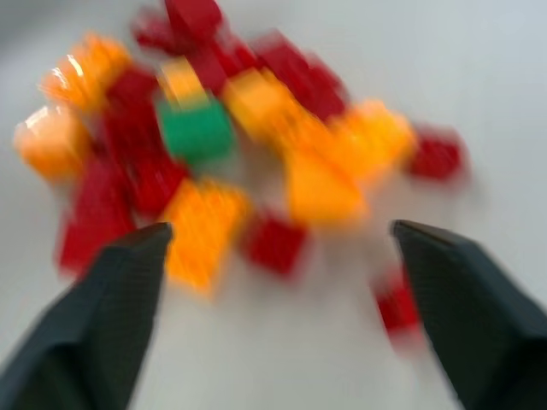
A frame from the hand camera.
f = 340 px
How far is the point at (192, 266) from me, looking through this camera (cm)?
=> Looks like 15.4 centimeters.
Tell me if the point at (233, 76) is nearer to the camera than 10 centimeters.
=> no
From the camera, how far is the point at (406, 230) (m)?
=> That's 0.094 meters.
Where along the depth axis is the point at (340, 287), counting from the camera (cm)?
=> Estimated at 16.5 centimeters.
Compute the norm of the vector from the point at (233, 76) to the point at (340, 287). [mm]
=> I'd say 143 millimeters.
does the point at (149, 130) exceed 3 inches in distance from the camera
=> yes
